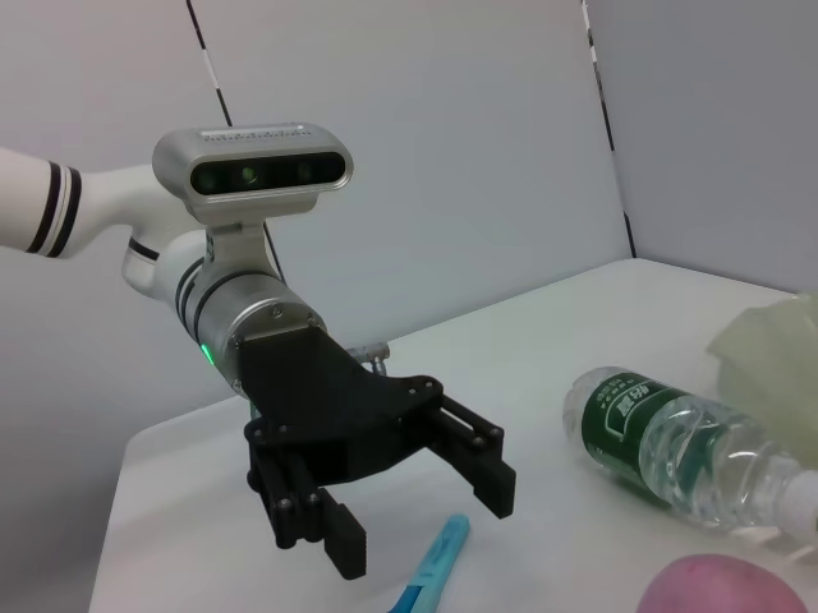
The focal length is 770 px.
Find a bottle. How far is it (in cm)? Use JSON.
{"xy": [683, 446], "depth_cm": 39.1}
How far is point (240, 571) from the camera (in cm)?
48.4
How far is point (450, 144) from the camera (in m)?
0.832
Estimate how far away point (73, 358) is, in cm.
76.9
